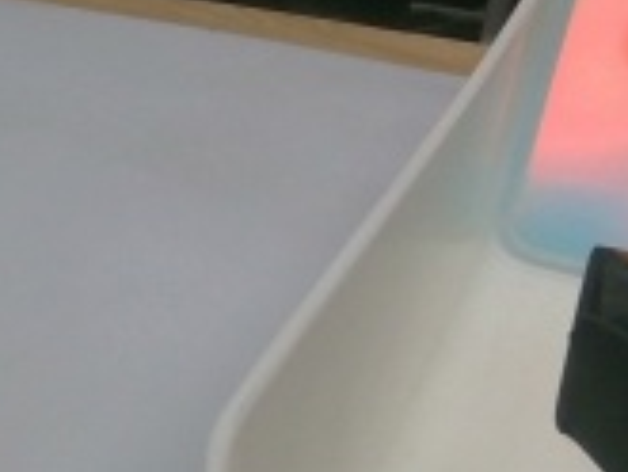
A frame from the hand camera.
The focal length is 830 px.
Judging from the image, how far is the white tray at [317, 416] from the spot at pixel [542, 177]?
18.4 cm
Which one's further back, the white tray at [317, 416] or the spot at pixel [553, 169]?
the spot at pixel [553, 169]
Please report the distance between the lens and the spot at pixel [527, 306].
28.9 cm
